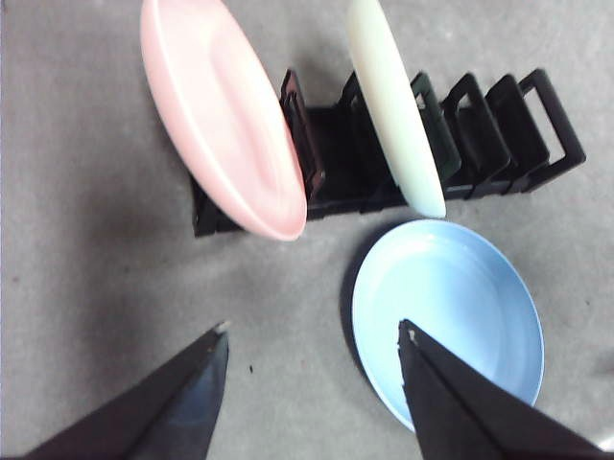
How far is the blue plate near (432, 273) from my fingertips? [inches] 13.0 in.
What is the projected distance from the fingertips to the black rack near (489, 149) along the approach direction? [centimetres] Still 35.1 cm.
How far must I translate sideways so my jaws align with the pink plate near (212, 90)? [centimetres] 7.7 cm to the left, roughly.
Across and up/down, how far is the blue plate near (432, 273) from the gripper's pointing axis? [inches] Shift 4.6 in to the right and 4.8 in down.
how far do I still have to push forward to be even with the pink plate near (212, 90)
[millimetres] I'd say 236 mm.
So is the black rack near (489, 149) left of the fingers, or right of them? It's right for the black rack near (489, 149).
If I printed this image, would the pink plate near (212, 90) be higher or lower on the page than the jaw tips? In the image, the pink plate near (212, 90) appears higher than the jaw tips.
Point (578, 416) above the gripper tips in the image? No.
